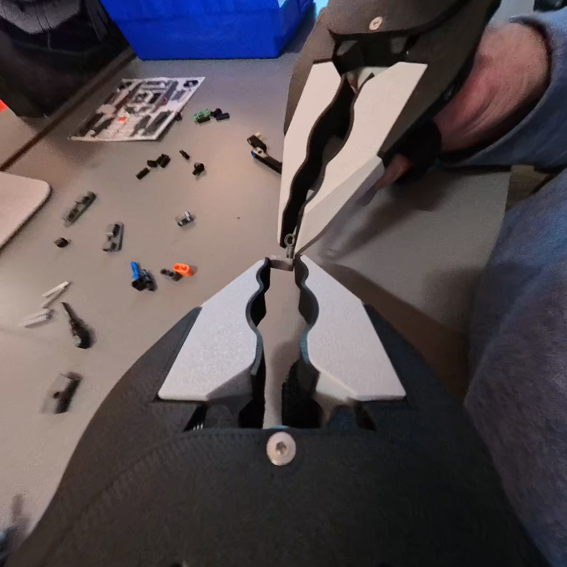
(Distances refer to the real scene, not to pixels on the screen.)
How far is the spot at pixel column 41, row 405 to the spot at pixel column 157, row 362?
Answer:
From the spot at pixel column 41, row 405 to the spot at pixel column 157, row 362 it is 18.9 cm.
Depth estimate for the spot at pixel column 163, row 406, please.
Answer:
The spot at pixel column 163, row 406 lies at roughly 6.1 cm from the camera.
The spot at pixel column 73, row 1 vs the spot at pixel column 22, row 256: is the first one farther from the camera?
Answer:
Yep
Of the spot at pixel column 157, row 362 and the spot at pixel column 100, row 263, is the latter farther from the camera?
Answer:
Yep
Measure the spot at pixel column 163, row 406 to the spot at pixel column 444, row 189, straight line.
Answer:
The straight-line distance between the spot at pixel column 163, row 406 and the spot at pixel column 444, row 189 is 24.7 cm.
